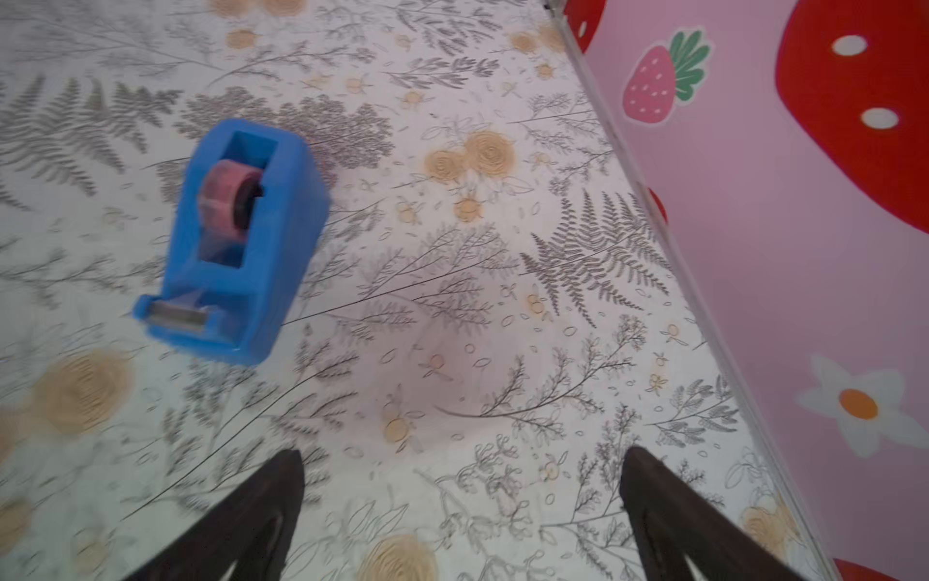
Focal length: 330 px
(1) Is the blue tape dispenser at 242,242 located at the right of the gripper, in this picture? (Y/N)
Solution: N
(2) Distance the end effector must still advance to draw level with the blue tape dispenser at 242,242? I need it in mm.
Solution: roughly 100 millimeters
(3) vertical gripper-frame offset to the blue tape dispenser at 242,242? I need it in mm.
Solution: up: 30 millimeters
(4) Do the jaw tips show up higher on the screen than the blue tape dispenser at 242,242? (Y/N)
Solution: N
